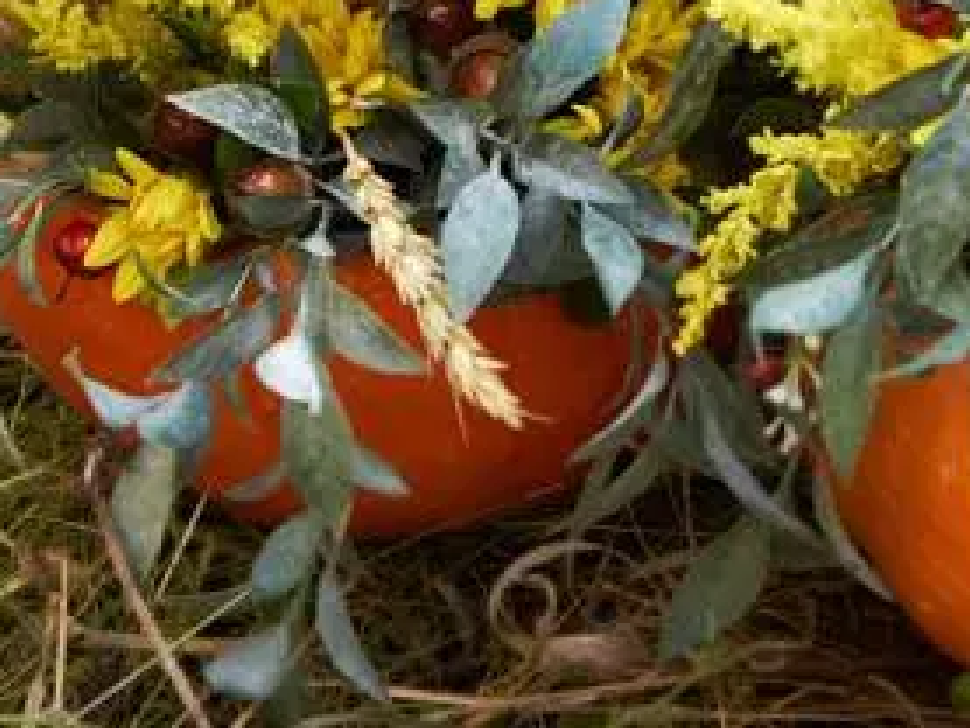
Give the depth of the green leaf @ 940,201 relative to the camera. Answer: 1.23 m
